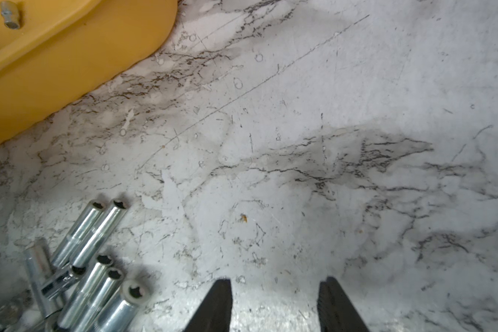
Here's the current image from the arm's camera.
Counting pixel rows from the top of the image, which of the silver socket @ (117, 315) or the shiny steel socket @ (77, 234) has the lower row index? the shiny steel socket
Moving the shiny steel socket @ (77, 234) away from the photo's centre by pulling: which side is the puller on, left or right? left
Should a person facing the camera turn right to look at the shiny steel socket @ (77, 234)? yes
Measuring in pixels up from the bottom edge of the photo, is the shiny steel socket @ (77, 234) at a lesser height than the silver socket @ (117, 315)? no
